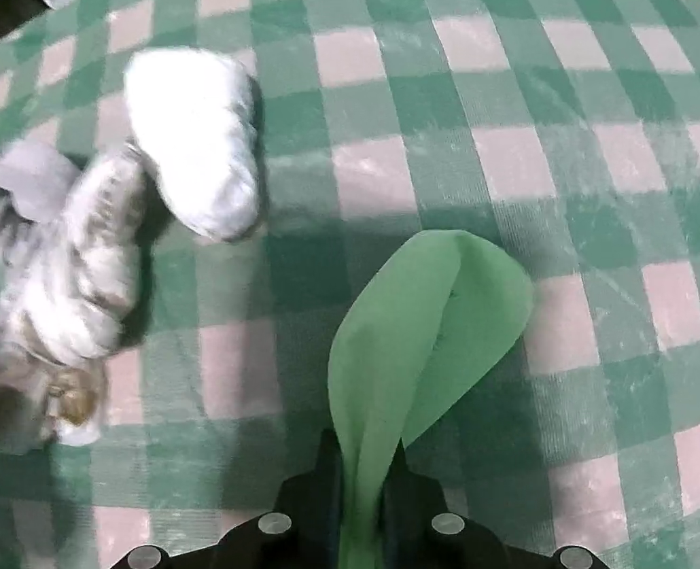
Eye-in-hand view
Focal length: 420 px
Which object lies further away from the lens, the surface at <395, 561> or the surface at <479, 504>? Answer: surface at <479, 504>
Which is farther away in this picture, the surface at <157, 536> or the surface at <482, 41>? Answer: surface at <482, 41>
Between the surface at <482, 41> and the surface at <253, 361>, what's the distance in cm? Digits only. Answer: 18.3
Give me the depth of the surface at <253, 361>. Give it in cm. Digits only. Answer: 15.1
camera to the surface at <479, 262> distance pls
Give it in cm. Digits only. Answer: 13.2
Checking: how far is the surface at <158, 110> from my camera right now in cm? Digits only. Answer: 13.3
